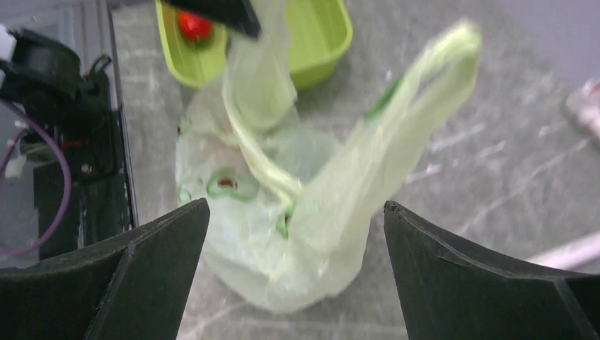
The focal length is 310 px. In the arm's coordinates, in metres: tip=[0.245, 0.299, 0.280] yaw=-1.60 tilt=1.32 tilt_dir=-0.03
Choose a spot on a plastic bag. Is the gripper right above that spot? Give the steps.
Plastic bag: at (315, 188)
Where the gripper would land: (299, 244)
Error right in the image ~ 0.012 m
Error up in the image ~ 0.033 m
Image right, in the arm's axes = (cos(yaw), sin(yaw)) = (cos(-1.60), sin(-1.60)) = (-0.029, -1.000)
Image up, in the arm's axes = (-sin(yaw), cos(yaw)) = (1.000, -0.029)
Move = error right * image right + error up * image up = 0.012 * (-0.029, -1.000) + 0.033 * (1.000, -0.029) = (0.033, -0.013) m
Goal = tip + move = (0.245, 0.299) + (0.033, -0.013) = (0.278, 0.286) m
Distance to move = sqrt(0.033**2 + (-0.013)**2) = 0.035 m
Lined up (within 0.02 m)? 0.035 >= 0.02, so no
